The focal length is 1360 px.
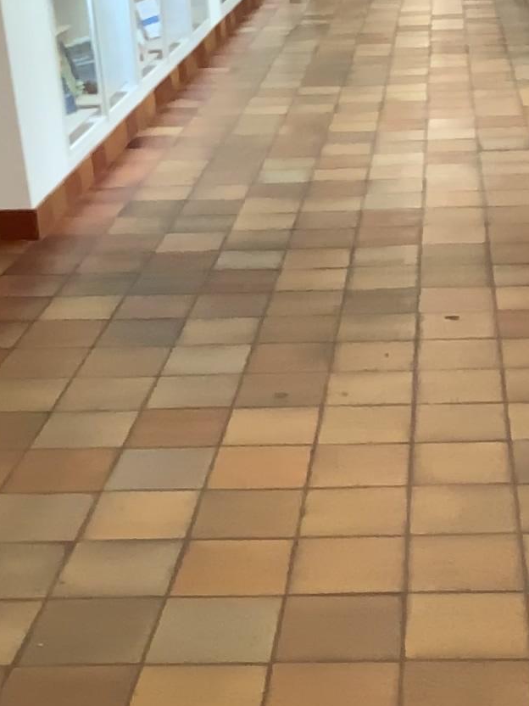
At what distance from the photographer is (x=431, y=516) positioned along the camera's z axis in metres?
3.09

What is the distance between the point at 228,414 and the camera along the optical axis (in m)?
3.73

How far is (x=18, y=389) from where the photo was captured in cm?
402

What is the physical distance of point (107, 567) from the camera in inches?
118

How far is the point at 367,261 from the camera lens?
4.85 m

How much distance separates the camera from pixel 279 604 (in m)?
2.79
